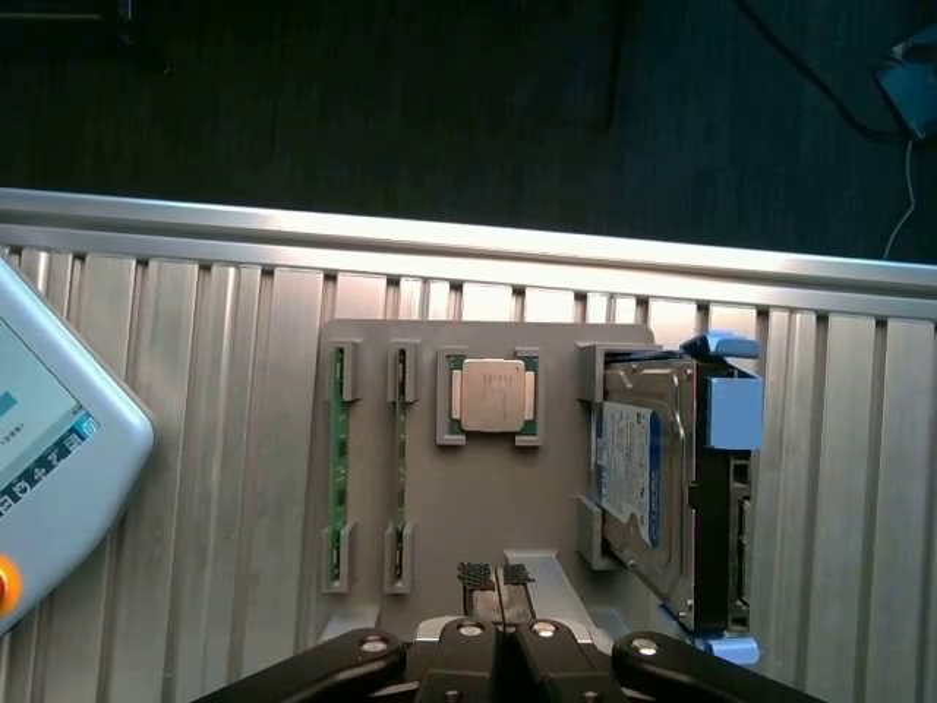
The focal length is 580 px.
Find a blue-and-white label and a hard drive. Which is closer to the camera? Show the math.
Blue-and-white label: at (630, 447), depth ≈ 28.2 cm
Hard drive: at (678, 418), depth ≈ 22.7 cm
Comparison: 22.7 < 28.2
Closer: hard drive
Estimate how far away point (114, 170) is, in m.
1.225
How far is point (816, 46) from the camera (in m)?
1.321
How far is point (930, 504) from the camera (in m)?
0.377
